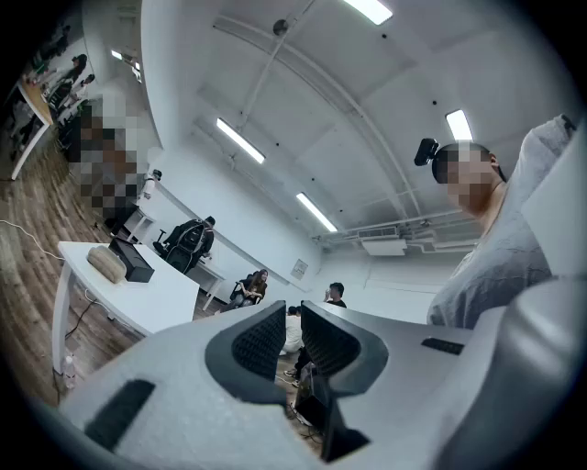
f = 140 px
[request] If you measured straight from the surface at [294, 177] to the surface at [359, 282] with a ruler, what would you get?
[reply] They're about 2.63 m apart.
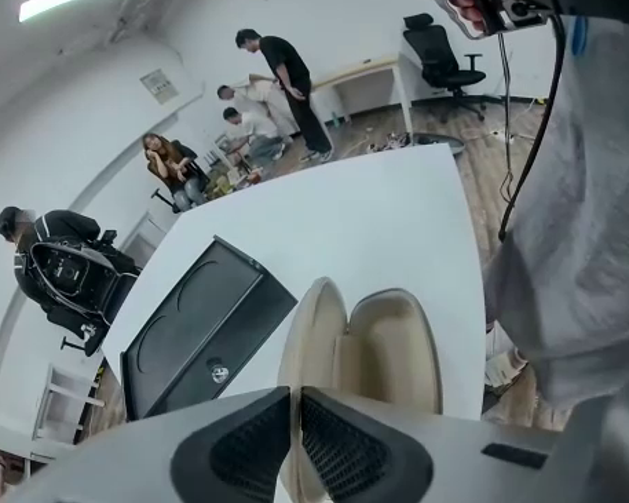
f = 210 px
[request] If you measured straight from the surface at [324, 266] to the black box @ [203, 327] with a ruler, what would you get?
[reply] They're about 0.15 m apart.
